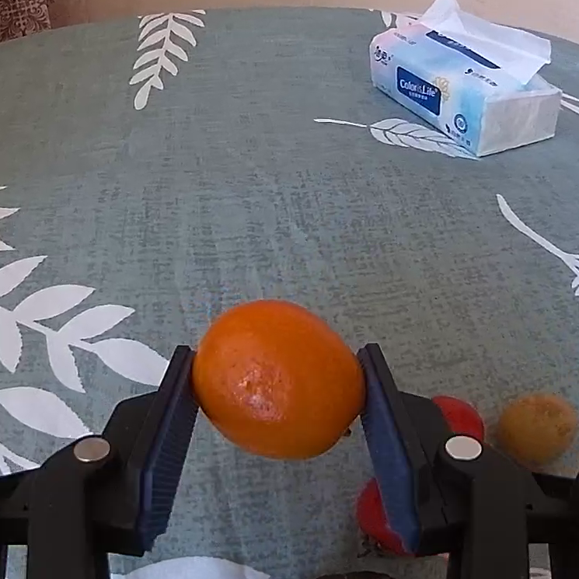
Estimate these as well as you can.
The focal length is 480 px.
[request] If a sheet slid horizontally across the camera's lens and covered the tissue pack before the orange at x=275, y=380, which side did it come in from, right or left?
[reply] Right
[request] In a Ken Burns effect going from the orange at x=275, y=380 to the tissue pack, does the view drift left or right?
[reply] Right
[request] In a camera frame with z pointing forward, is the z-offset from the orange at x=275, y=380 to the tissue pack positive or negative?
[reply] Positive
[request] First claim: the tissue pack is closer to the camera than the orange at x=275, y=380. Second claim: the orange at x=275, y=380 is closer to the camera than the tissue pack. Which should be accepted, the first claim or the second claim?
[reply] The second claim
